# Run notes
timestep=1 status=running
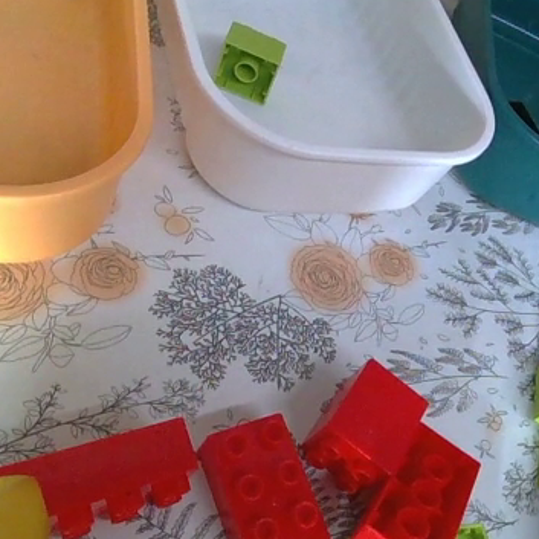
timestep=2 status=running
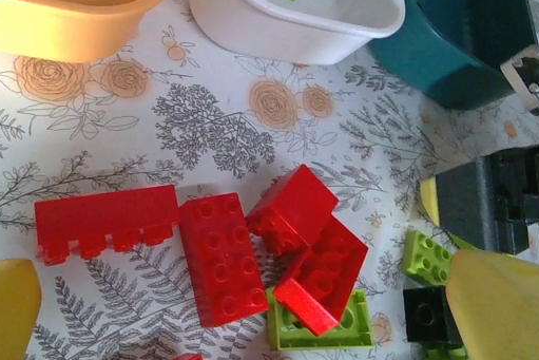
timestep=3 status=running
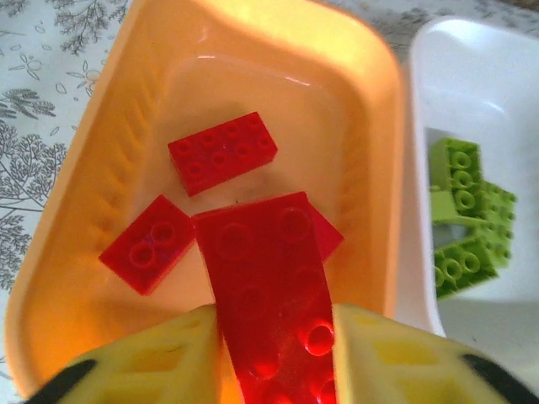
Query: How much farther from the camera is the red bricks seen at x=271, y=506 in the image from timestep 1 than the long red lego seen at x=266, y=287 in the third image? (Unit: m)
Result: 0.128 m
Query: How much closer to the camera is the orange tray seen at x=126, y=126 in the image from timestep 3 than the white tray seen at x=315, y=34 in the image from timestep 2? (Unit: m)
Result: 0.085 m
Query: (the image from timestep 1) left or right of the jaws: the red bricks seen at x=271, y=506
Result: left
